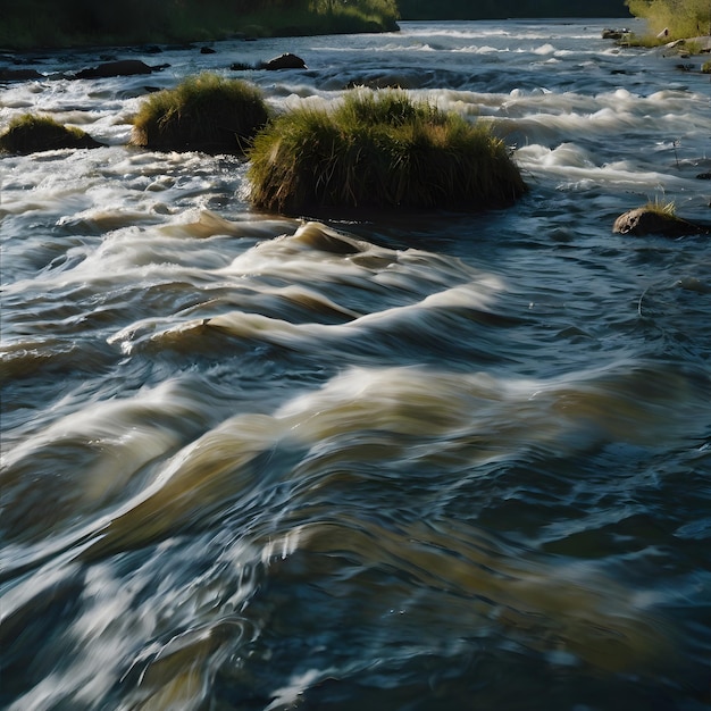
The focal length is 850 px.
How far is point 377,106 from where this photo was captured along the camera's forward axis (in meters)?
9.48

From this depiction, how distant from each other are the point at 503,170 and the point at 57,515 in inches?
274

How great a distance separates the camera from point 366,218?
8352mm

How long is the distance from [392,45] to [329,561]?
1534 inches

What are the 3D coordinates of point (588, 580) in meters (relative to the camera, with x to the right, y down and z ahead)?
(0.74, 0.72, 2.73)

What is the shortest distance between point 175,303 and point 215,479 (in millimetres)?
2558

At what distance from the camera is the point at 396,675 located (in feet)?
7.55

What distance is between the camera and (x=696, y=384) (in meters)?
4.50

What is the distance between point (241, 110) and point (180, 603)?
10.7m

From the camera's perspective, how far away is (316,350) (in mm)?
5059

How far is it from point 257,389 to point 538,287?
2.75 m

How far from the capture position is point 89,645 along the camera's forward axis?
2.54 metres

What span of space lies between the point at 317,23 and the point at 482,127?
50950 millimetres

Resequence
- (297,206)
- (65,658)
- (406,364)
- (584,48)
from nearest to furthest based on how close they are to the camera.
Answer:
(65,658) → (406,364) → (297,206) → (584,48)

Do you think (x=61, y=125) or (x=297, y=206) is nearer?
(x=297, y=206)

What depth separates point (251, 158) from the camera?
933cm

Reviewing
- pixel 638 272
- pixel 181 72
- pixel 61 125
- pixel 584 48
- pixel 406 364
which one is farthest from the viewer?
pixel 584 48

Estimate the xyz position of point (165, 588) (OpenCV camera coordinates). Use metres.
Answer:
(-0.61, 0.75, 2.74)

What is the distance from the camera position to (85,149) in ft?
40.5

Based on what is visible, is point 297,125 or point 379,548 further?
point 297,125

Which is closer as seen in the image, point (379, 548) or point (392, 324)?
point (379, 548)

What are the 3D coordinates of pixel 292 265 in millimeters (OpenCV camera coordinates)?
(-498, -713, 6750)

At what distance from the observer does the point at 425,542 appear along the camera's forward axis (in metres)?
2.90
